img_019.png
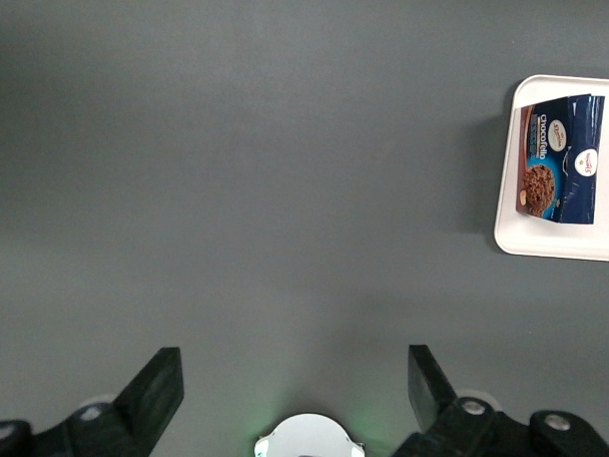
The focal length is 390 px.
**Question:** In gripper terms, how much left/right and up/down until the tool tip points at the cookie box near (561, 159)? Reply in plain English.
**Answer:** The offset is 29.7 centimetres right and 7.7 centimetres up.

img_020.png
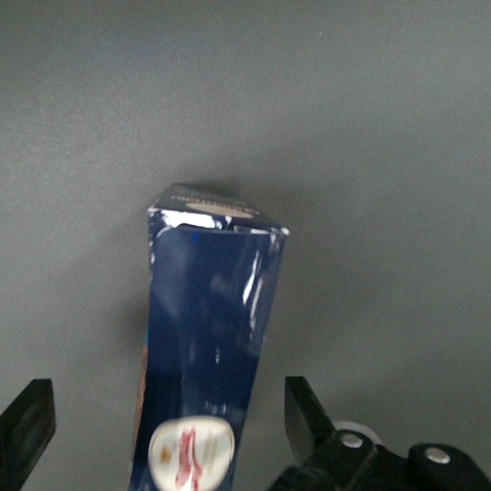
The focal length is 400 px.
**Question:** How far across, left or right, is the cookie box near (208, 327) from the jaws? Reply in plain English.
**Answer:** From here, 1.6 centimetres right.

